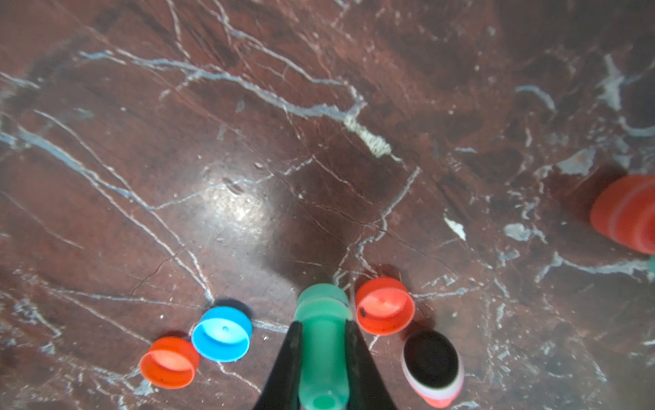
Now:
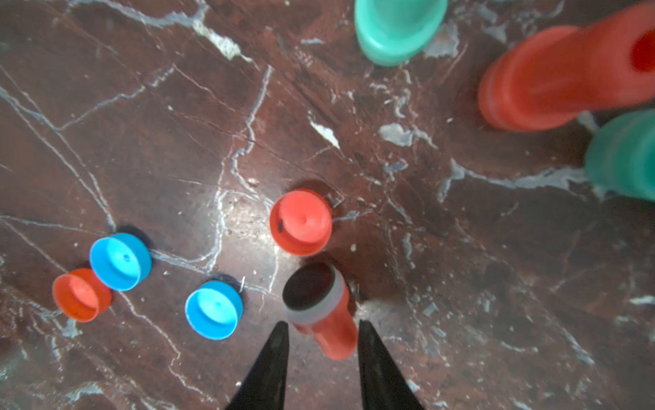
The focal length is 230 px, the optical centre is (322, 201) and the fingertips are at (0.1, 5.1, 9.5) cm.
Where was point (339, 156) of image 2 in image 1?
[463, 246]
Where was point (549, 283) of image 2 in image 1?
[595, 334]
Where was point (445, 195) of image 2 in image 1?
[542, 277]
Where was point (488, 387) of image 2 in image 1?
[530, 400]
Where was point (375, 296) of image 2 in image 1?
[462, 347]
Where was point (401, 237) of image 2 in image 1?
[496, 307]
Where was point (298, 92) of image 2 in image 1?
[440, 192]
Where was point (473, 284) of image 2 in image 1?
[541, 337]
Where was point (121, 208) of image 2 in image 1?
[223, 284]
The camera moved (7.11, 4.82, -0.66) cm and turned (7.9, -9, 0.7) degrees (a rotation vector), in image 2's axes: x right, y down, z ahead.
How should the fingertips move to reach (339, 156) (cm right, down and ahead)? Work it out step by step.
Same point in image 1: (463, 246)
Lens distortion: small
Without the rotation = (463, 246) rotated by (-7.9, 9, -0.7) degrees = (527, 286)
Shift in x = 527 - 339 = 188 px
Pixels from centre = 527 - 322 = 205 px
Depth = (focal length · move right - pixels from centre · move ahead) / shift = (230 · 7.11 - 205 · (-0.66)) / 188 = (1635.3 - (-135.3)) / 188 = 1770.6 / 188 = 9.4 cm
Right of the camera ≈ 0.7 cm
Down from the camera ≈ -1.7 cm
From the fingertips = (right, down, depth) - fingertips = (0.7, -1.7, 9.4) - (0.1, 5.1, 9.5) = (0.6, -6.8, -0.1) cm
Between the fingers? no
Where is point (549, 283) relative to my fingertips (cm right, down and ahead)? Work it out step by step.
Same point in image 1: (595, 334)
Lens distortion: small
Without the rotation = (595, 334) rotated by (-7.9, 9, -0.7) degrees = (750, 420)
Shift in x = 750 - 549 = 201 px
Pixels from centre = 750 - 322 = 428 px
Depth = (focal length · move right - pixels from centre · move ahead) / shift = (230 · 7.11 - 428 · (-0.66)) / 201 = (1635.3 - (-282.48)) / 201 = 1917.78 / 201 = 9.5 cm
Right of the camera ≈ 9.5 cm
Down from the camera ≈ 3.2 cm
From the fingertips = (right, down, depth) - fingertips = (9.5, 3.2, 9.5) - (0.1, 5.1, 9.5) = (9.4, -1.9, 0.0) cm
Between the fingers? no
